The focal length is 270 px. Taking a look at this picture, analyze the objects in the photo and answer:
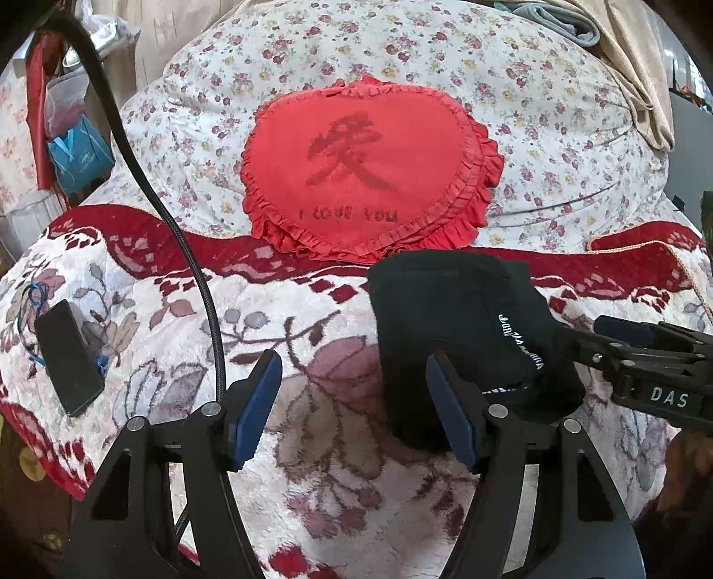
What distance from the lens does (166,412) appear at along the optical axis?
0.628ft

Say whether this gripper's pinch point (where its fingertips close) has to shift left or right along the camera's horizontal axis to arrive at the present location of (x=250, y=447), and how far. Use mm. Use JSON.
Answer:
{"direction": "left", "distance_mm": 31}

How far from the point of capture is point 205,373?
0.229 m

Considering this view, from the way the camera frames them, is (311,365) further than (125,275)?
No

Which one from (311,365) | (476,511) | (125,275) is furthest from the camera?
(125,275)

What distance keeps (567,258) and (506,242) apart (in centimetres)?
12.8

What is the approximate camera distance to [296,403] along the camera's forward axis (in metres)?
0.211

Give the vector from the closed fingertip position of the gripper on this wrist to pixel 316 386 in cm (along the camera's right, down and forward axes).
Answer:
(-3.1, 4.6, 9.2)

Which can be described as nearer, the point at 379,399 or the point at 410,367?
the point at 410,367

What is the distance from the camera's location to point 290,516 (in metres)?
0.147

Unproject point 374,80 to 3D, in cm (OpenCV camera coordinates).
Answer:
(3.8, -38.2, 38.8)

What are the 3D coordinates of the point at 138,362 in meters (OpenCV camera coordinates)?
(-0.246, 0.081, 0.237)

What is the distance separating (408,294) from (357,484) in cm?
16.1

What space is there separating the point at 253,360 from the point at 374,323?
0.124 metres

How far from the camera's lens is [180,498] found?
0.477ft

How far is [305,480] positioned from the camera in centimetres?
16.6

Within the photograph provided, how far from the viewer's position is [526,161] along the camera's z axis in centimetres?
42.3

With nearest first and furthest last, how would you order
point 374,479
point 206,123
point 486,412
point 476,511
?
1. point 476,511
2. point 486,412
3. point 374,479
4. point 206,123

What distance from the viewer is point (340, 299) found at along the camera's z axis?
302mm

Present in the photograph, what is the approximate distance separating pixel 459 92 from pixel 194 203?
22.91 inches

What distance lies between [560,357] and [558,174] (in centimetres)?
45.5

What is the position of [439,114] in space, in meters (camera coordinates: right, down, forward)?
(0.132, -0.272, 0.342)

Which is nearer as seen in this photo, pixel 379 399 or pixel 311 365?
pixel 379 399

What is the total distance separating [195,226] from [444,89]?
562 millimetres

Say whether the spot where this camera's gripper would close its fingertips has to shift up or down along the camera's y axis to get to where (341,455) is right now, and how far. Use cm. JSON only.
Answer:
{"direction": "down", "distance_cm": 8.7}

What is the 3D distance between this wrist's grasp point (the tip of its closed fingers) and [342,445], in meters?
0.098

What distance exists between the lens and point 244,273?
1.086 ft
